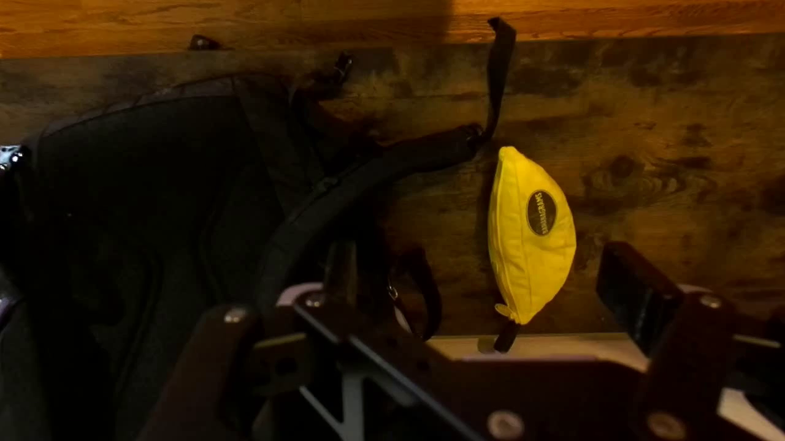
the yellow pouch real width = 9 centimeters.
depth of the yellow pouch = 47 centimeters.
